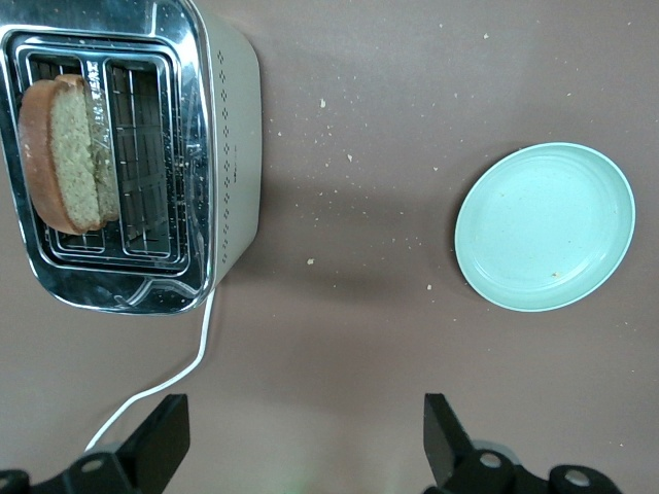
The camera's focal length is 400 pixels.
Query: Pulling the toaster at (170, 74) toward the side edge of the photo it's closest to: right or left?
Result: left
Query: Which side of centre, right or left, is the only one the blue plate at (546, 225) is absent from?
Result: left
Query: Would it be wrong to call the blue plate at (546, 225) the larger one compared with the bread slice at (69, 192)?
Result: no
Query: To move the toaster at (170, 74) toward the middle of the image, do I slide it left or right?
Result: right
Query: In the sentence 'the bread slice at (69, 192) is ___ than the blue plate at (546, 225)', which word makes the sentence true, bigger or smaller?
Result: smaller
